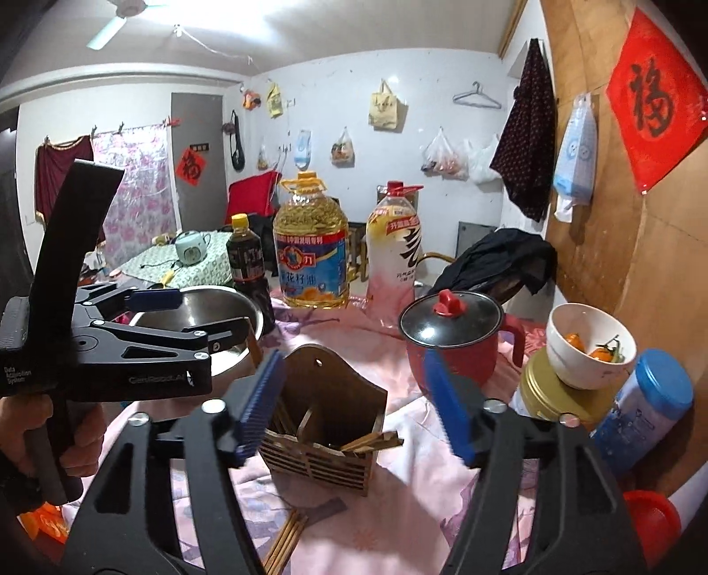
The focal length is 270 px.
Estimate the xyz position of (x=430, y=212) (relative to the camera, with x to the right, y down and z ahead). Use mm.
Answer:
(695, -643, 2384)

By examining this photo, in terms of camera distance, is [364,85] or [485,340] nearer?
[485,340]

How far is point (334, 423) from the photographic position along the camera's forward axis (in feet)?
0.923

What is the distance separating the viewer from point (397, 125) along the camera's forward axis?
211.9 centimetres

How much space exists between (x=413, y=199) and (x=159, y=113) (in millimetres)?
2626

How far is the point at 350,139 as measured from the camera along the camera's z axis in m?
2.327

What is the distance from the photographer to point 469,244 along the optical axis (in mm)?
2338

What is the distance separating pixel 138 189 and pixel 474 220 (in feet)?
10.105

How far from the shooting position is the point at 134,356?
93 millimetres

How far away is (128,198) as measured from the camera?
1.690 meters

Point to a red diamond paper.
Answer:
[654,104]

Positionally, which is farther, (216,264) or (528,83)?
(216,264)

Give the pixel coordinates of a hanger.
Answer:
[478, 98]

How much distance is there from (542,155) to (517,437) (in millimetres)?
1176

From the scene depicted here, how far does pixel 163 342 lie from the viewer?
11.3 centimetres

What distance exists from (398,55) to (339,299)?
95.87 inches

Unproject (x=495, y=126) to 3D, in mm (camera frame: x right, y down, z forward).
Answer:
(1195, -1331, 1811)

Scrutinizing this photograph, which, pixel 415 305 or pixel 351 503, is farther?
pixel 415 305

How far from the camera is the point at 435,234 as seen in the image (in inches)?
96.85
